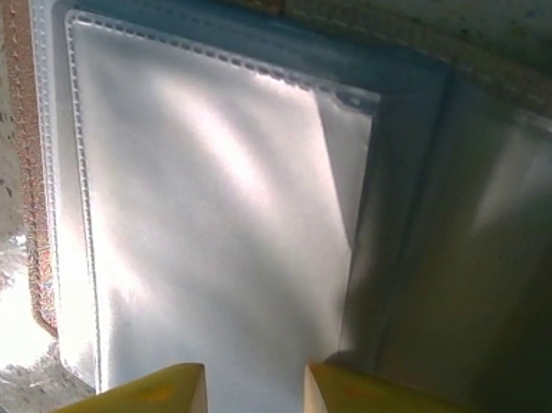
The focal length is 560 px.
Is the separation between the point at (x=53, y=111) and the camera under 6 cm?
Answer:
no
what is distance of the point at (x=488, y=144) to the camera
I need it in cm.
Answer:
It's 6.8 cm away.
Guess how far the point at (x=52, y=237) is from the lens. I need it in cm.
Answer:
Somewhere near 12.5 cm.
